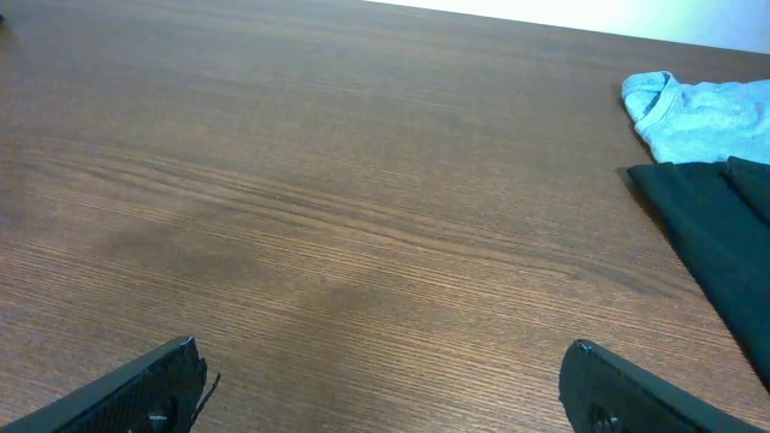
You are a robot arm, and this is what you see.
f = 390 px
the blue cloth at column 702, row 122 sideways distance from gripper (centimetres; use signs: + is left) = -31.3
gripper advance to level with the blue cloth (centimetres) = 31.4
